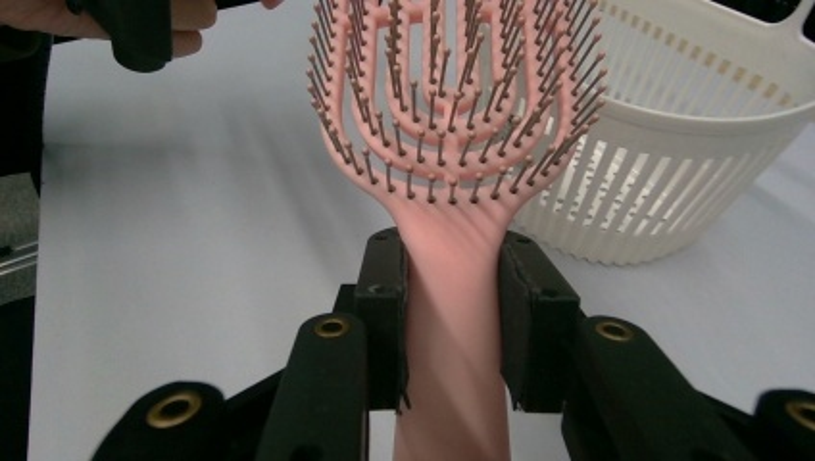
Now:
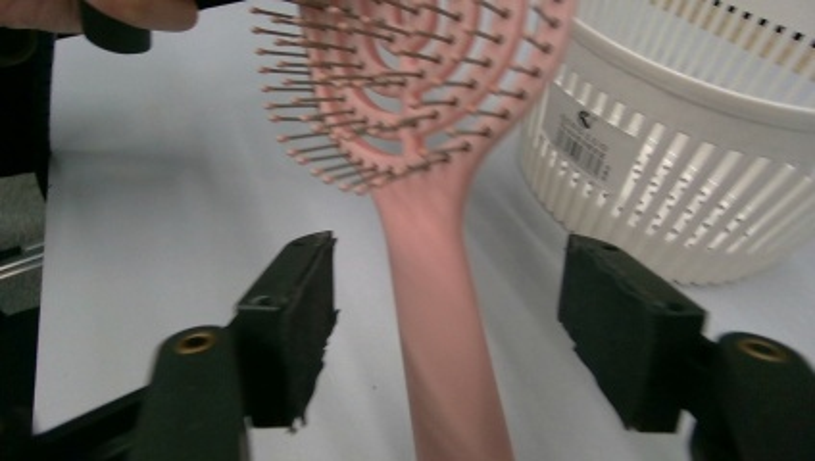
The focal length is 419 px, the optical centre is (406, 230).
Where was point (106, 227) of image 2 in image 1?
[99, 215]
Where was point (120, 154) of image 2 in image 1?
[111, 148]
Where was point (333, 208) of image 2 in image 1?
[310, 198]
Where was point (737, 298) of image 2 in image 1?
[667, 280]
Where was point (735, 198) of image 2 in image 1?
[654, 191]
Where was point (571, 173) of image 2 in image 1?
hidden
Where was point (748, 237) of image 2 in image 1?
[666, 222]
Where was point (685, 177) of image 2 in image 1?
[610, 170]
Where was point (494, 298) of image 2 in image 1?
hidden
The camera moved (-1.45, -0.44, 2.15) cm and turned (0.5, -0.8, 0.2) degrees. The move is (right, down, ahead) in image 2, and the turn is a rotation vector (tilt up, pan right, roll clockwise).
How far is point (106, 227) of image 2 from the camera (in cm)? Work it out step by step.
Same point in image 1: (99, 215)
Lens distortion: small
Without the rotation = (99, 215) rotated by (-0.5, 0.8, -0.2) degrees = (108, 220)
Shift in y = 220 - 227 = -7 px, too small to triangulate
Depth by eye ~ 23.9 cm
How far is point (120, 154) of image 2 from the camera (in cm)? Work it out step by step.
Same point in image 1: (111, 148)
Lens distortion: small
Without the rotation = (111, 148) rotated by (-0.5, 0.8, -0.2) degrees = (120, 154)
Shift in x = 120 - 120 = 0 px, too small to triangulate
Depth by eye ~ 28.1 cm
